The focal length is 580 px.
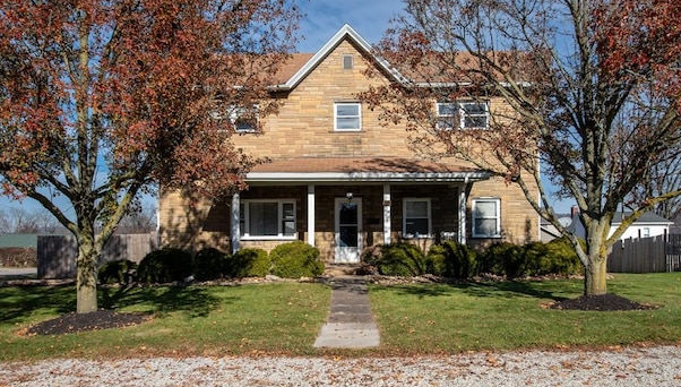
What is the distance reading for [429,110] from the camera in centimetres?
1292

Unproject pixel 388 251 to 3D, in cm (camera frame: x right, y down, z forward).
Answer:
(137, 166, 1658)

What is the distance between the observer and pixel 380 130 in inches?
773

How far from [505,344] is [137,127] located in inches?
244

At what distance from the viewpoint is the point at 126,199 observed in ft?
35.1

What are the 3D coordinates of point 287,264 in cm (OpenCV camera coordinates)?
(-148, 199, 1637)

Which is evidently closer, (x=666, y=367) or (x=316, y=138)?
(x=666, y=367)

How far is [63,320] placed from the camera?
1055cm

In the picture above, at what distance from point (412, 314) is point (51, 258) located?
15.1m

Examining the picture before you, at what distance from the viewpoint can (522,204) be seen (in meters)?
19.4

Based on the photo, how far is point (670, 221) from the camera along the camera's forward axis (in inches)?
1470

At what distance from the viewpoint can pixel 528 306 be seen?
1161 cm

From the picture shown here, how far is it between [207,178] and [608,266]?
18.7 meters

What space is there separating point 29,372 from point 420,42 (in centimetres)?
936

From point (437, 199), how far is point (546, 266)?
165 inches

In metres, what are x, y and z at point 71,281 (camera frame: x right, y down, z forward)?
(-8.42, 2.75, 18.26)

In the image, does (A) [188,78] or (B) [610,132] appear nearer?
(A) [188,78]

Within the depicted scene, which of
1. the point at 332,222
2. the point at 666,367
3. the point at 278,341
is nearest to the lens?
the point at 666,367

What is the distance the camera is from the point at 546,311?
10.8m

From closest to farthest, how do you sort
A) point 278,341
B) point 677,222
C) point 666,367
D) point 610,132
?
point 666,367 < point 278,341 < point 610,132 < point 677,222

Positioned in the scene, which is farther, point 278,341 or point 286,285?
point 286,285

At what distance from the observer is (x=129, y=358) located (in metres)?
8.26

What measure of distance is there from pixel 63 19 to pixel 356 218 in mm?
11635
